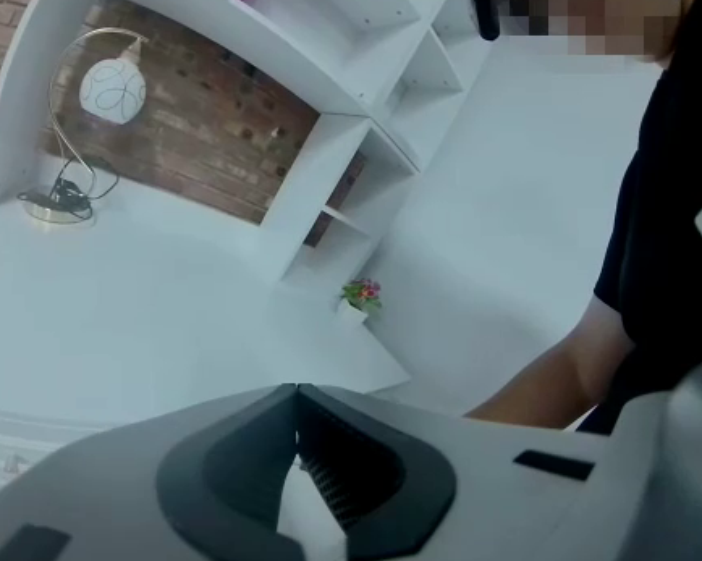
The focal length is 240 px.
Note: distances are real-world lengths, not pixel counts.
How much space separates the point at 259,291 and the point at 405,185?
57.5 centimetres

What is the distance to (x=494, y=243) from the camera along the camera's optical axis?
79.3cm

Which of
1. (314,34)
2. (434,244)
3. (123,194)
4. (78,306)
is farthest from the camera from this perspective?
(434,244)

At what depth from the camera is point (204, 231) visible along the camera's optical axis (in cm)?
64.0

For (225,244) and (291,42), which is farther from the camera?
(225,244)

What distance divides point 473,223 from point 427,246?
182 mm

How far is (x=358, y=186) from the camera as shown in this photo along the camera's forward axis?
0.911 meters

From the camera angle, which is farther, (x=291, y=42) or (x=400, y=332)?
(x=400, y=332)

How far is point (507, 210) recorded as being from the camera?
0.775m

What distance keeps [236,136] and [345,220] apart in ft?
1.435

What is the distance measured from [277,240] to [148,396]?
0.550 m

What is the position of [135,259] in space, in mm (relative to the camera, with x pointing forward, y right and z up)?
(360, -419, 35)

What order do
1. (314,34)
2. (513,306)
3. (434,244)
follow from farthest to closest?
(434,244) → (513,306) → (314,34)

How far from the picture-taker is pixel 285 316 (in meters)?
0.561

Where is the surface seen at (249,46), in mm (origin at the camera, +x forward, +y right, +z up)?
(380, -201, 539)

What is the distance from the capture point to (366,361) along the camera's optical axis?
0.621 metres

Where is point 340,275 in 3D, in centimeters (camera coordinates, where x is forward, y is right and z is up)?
(89.4, -3.7, 1.7)

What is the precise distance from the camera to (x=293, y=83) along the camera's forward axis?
52.6cm

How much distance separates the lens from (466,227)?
0.854 meters

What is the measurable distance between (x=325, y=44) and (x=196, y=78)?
0.403 metres

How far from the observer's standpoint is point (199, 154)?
0.584 metres

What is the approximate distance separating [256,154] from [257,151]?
12mm

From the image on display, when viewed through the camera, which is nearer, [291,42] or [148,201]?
[291,42]
